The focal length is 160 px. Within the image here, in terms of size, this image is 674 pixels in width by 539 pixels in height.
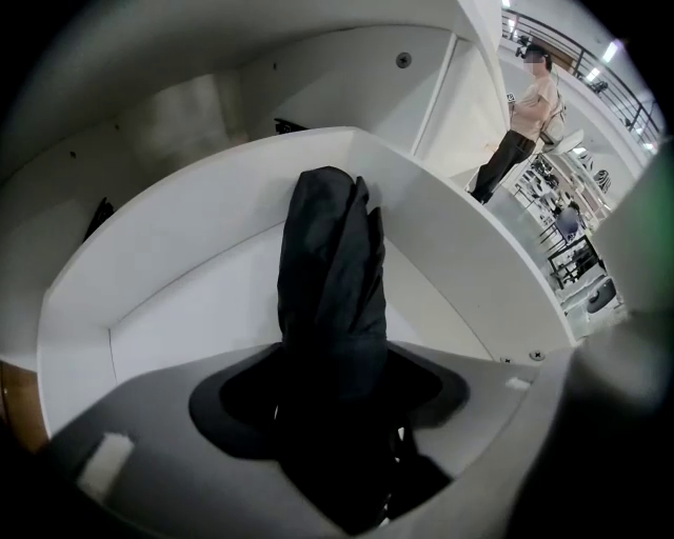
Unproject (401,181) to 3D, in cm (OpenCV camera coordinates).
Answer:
(5.5, -6.7, 11.1)

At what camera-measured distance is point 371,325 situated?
0.09m

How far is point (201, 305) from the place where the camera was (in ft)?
0.33

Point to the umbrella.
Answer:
[328, 263]

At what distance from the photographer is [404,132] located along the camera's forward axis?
0.10m

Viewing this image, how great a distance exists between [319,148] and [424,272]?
0.14 m

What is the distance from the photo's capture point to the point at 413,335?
107 millimetres

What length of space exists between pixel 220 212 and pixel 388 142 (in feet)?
0.47

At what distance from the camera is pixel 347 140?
11.9 cm

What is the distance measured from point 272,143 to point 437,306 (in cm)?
18.0

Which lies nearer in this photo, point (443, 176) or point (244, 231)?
point (443, 176)

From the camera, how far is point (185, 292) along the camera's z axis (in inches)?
4.06

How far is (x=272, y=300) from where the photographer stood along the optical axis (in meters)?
0.11

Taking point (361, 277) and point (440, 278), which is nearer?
point (361, 277)

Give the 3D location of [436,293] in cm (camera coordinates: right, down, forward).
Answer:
(9.3, 2.4, 12.5)

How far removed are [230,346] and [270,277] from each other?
0.190ft

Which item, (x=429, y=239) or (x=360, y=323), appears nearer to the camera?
(x=360, y=323)

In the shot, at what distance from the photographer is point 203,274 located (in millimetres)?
113
